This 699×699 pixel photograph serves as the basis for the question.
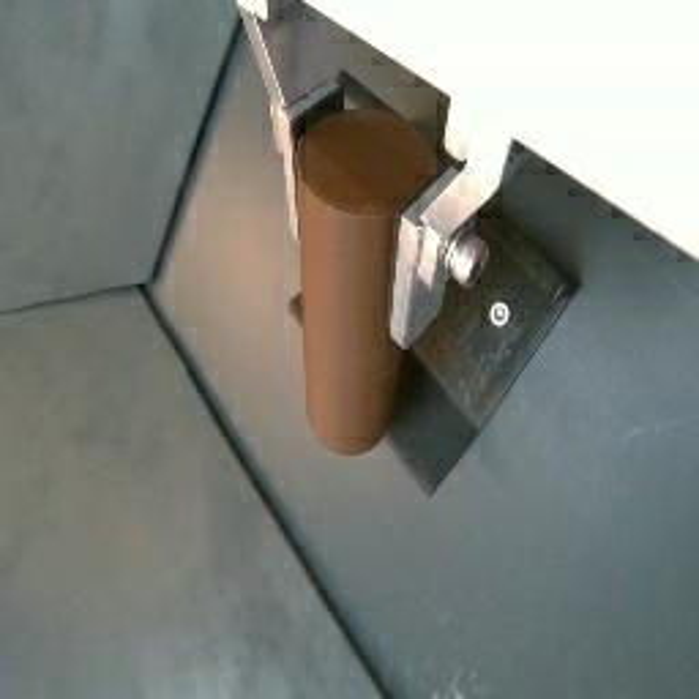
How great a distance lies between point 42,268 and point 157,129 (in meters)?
0.151

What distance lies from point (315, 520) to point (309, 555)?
0.074 feet

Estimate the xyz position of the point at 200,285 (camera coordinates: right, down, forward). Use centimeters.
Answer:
(-12.0, -4.1, 36.2)

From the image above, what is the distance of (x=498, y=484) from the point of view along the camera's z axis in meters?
0.240

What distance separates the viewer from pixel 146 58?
31.8 cm

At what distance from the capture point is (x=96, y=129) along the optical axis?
0.336 metres

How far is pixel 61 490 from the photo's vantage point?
0.333 metres

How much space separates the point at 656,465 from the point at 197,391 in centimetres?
31.7

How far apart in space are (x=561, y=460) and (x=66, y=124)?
392 millimetres

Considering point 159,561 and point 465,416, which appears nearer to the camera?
point 465,416

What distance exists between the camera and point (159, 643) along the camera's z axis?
0.294 metres

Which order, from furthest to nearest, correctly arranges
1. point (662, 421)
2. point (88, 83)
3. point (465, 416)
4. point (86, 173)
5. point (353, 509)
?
point (86, 173) → point (88, 83) → point (353, 509) → point (465, 416) → point (662, 421)

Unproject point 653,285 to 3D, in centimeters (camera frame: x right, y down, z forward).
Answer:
(14.5, -2.2, 19.5)

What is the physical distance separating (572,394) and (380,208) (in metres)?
0.152

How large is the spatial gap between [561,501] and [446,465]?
0.201 ft

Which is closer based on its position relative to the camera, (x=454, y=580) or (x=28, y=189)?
(x=454, y=580)

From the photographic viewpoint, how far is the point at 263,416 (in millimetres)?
334

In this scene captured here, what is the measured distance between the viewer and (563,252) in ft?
0.704

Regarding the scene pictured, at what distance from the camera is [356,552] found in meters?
0.296

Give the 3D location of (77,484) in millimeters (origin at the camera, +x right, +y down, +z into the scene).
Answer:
(-209, 81, 335)

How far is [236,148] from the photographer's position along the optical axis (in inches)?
12.97

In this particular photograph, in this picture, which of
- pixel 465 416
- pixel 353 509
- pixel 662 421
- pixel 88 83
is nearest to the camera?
pixel 662 421

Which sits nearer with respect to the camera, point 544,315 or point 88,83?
point 544,315
